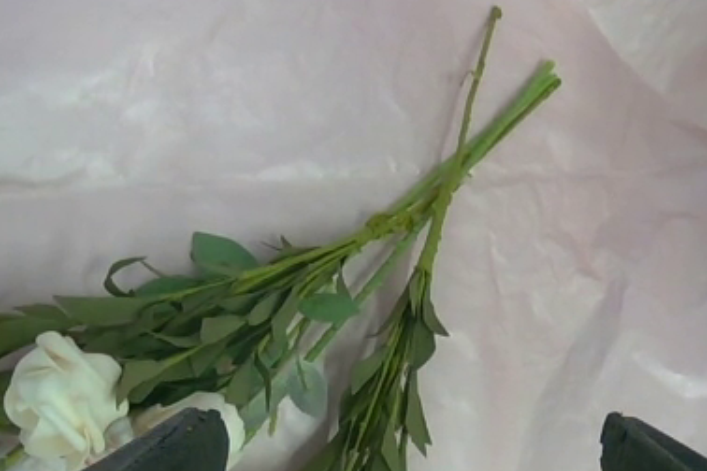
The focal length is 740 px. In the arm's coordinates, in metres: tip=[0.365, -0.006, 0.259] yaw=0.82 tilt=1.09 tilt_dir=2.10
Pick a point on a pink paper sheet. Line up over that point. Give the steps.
Pink paper sheet: pixel (133, 64)
Going straight down, the gripper lands at: (178, 431)
Offset right in the image ≈ -0.031 m
Offset up in the image ≈ 0.179 m
Image right, in the arm's axes = (cos(yaw), sin(yaw)) = (cos(0.82), sin(0.82)) = (0.682, 0.731)
Image up, in the arm's axes = (-sin(yaw), cos(yaw)) = (-0.731, 0.682)
Move = offset right × image right + offset up × image up = -0.031 × (0.682, 0.731) + 0.179 × (-0.731, 0.682) = (-0.152, 0.099) m
New position = tip + move = (0.365, -0.006) + (-0.152, 0.099) = (0.213, 0.093) m
Length of the move = √((-0.152)² + 0.099²) = 0.181 m
Lined up already (within 0.02 m)? 0.181 ≥ 0.02, so no
